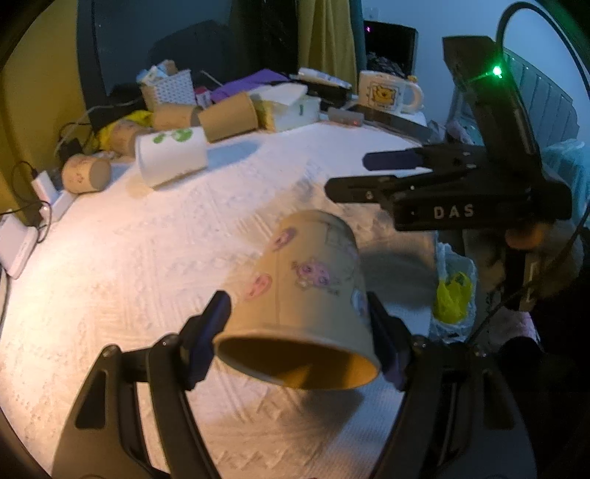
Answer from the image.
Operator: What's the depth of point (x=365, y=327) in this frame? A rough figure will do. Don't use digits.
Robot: Eight centimetres
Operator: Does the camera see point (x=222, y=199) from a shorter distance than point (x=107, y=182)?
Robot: Yes
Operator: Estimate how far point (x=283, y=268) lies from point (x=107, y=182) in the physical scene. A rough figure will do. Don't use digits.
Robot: Thirty-six centimetres
